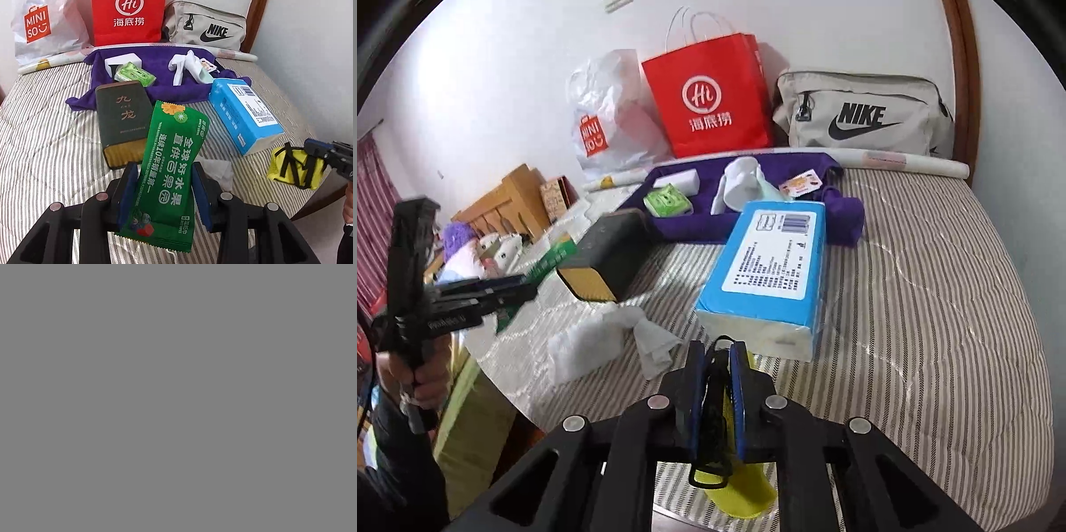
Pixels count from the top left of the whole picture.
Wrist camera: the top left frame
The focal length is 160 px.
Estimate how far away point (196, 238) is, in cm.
16.6
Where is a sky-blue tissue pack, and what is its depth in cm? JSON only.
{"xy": [244, 114], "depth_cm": 24.6}
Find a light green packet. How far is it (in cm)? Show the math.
Location: (135, 75)
Edges: (116, 69), (156, 78)
Apparent size = √((156 − 116)² + (78 − 69)²) = 41 px
Physical size ≈ 8.6 cm
Distance from the camera = focal length × physical size / apparent size = 160 × 8.6 / 41 = 33.6 cm
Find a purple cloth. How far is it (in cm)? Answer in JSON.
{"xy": [156, 66], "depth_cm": 40.5}
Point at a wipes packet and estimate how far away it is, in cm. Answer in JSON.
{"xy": [169, 174], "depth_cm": 11.1}
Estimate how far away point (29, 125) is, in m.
0.24
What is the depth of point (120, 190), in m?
0.08
